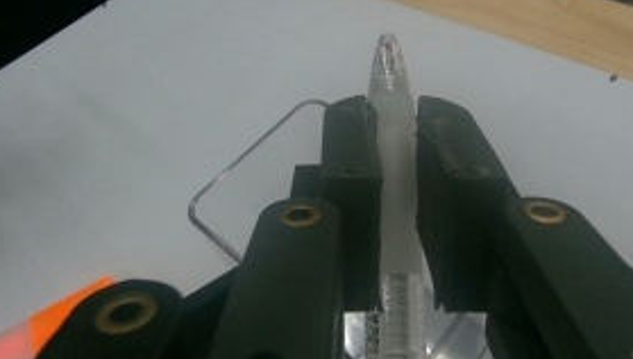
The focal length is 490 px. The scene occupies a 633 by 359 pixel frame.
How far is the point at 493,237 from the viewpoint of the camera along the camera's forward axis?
0.249 ft

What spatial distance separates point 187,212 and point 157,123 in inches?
3.28

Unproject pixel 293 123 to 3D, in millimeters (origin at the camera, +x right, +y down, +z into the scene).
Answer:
(-14, -36, 315)

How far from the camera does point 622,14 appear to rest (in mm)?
343

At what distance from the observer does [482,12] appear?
1.231 ft

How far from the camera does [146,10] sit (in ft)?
1.423

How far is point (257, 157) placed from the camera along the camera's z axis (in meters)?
0.305

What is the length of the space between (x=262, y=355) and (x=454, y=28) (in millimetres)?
331

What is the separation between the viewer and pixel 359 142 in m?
0.088

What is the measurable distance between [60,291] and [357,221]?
0.819 feet

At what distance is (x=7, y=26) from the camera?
64.1cm

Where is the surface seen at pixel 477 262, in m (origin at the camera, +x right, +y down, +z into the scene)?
(0.026, 0.013, 0.079)

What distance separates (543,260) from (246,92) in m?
0.301

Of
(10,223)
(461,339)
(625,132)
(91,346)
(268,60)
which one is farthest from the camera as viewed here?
(268,60)

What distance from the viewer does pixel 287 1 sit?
1.312 ft

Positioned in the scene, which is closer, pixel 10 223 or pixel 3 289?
pixel 3 289

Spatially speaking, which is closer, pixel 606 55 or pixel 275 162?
pixel 275 162

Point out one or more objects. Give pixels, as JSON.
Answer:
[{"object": "clear pen", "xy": [391, 85]}]
